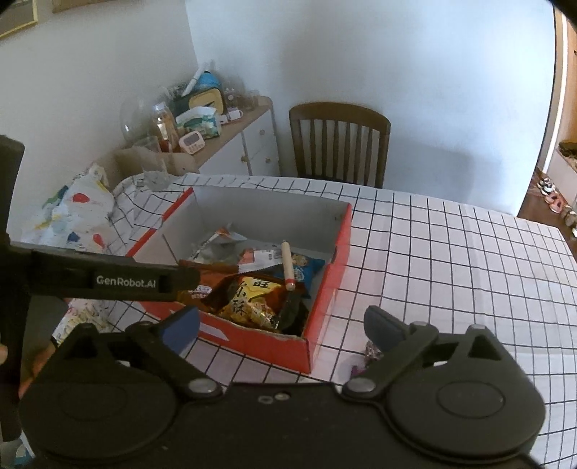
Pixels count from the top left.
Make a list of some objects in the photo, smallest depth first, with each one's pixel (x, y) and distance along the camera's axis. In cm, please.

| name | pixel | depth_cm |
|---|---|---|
| yellow snack bag | [252, 303] | 30.5 |
| sausage stick | [289, 271] | 33.3 |
| blue snack bag | [305, 267] | 36.9 |
| red cardboard box | [316, 227] | 39.9 |
| clear plastic wrapper | [219, 248] | 42.2 |
| white patterned plastic bag | [76, 218] | 45.9 |
| plastic bottle | [164, 126] | 66.9 |
| white digital timer | [193, 142] | 73.0 |
| white drawer cabinet | [254, 151] | 98.6 |
| plastic bottle | [231, 96] | 98.8 |
| wooden chair | [340, 142] | 107.2 |

